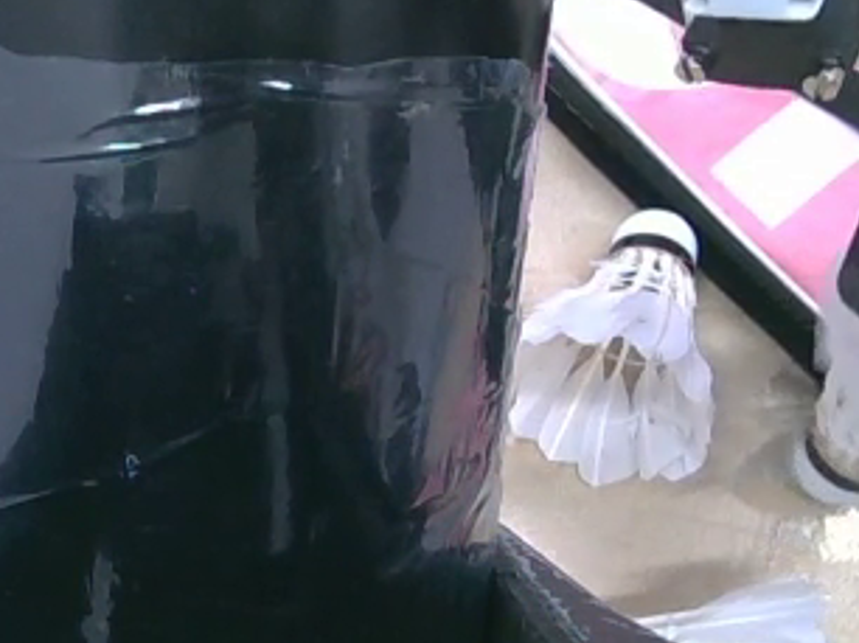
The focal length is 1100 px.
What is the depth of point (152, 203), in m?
0.085
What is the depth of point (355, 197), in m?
0.088
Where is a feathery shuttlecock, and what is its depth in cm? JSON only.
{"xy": [610, 369], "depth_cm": 33.6}
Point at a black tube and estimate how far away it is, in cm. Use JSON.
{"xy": [217, 9], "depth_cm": 8.1}
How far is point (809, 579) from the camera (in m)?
0.322
